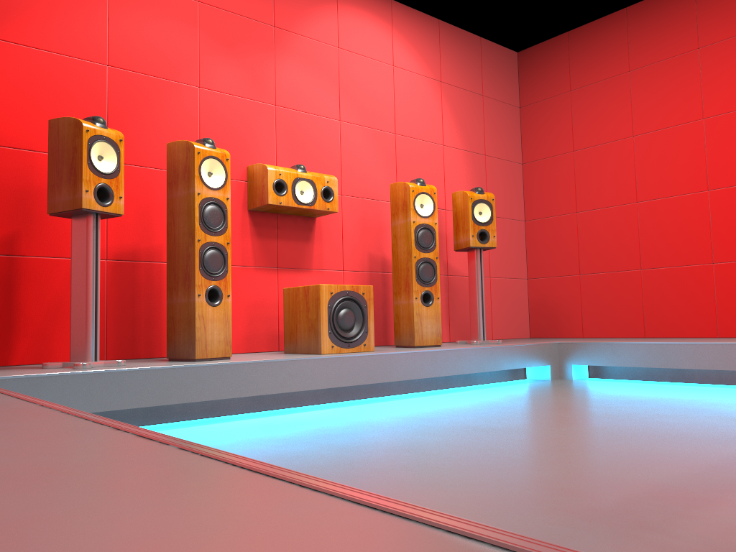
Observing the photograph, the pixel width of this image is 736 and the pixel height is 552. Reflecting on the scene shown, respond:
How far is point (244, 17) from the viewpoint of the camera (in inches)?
150

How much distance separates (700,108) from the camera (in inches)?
173

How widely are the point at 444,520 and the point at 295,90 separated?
383 cm

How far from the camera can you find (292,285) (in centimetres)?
389

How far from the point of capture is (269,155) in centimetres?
385

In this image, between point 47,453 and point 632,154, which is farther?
point 632,154

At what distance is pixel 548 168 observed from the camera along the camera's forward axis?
5.32 metres

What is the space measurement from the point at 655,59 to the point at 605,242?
4.51 feet

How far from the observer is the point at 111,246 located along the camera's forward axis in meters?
3.20

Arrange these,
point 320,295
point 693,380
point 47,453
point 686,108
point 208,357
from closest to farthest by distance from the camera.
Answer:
point 47,453 < point 208,357 < point 320,295 < point 693,380 < point 686,108

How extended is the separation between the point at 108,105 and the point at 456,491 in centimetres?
270

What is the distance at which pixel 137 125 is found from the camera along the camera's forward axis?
3.34m

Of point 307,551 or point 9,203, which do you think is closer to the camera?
point 307,551

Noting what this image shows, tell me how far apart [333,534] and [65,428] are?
687mm

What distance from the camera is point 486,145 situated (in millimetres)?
5221

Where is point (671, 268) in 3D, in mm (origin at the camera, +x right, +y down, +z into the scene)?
(2152, -53, 4517)

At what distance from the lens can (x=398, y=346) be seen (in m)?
3.98

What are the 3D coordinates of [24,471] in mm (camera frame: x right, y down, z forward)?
(-361, 206, 671)

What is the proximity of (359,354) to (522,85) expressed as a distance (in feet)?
11.3

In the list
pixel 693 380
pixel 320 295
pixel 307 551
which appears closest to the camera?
pixel 307 551

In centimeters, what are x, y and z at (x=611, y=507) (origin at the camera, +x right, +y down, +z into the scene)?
(51, 49, 134)

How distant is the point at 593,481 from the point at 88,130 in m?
2.27
